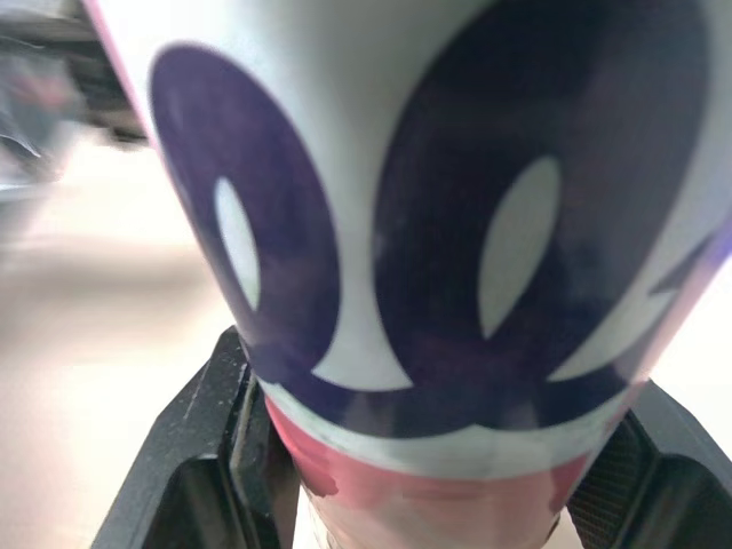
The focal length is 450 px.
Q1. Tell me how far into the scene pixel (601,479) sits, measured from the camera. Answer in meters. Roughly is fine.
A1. The depth is 0.07 meters.

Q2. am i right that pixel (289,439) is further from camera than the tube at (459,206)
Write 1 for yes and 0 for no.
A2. 1

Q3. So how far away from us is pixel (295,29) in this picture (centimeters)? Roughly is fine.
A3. It's 3 centimeters away.

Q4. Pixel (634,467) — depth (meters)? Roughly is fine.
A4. It's roughly 0.06 meters from the lens.

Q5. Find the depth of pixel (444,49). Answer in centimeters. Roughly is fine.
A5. Estimated at 3 centimeters.

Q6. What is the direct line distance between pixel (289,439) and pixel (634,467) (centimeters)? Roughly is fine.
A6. Looks like 5 centimeters.

